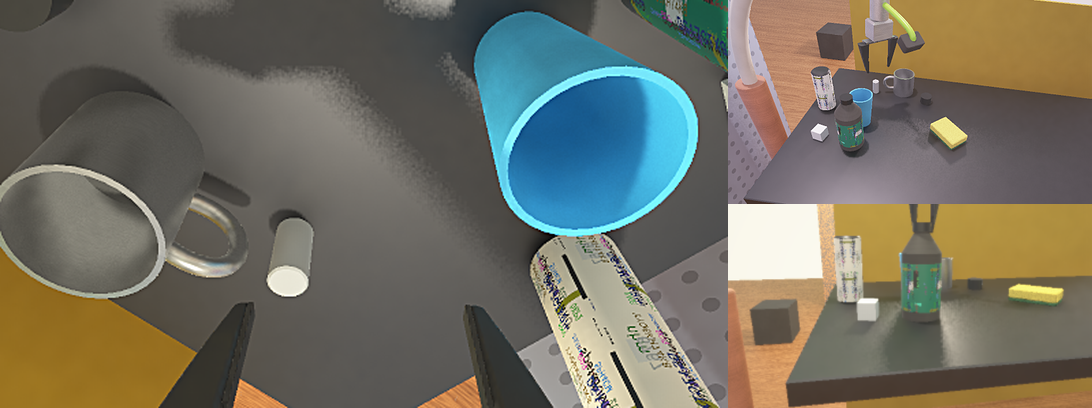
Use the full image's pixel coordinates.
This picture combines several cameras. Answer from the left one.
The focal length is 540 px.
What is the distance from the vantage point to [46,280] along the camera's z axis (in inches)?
9.70

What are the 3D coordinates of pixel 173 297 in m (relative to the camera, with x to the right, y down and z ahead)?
(-0.125, 0.061, 0.355)

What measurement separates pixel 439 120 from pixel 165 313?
223 millimetres

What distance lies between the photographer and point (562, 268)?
306mm

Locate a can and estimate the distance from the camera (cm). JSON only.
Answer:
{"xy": [623, 353], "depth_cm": 25.0}

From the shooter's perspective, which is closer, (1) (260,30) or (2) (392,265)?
(1) (260,30)

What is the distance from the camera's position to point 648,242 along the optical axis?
1.100 feet

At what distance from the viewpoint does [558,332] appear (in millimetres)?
293

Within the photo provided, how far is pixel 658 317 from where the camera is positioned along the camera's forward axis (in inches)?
10.63

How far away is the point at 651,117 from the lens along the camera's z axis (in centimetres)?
20.0

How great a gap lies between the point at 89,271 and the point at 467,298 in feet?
0.74

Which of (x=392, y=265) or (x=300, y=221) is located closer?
(x=300, y=221)

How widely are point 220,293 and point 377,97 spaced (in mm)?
169

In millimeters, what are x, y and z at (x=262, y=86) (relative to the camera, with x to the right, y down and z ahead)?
(-51, -60, 275)

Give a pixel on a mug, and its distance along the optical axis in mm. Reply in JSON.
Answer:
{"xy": [99, 221], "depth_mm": 289}

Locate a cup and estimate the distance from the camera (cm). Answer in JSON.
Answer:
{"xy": [582, 132], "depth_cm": 23.9}

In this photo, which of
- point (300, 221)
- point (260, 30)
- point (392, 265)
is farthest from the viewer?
point (392, 265)

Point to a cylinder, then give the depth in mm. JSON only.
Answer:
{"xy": [291, 258], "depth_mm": 289}

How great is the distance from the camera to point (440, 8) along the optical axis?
0.25m

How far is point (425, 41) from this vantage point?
26.3 cm

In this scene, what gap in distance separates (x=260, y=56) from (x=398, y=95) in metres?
0.07
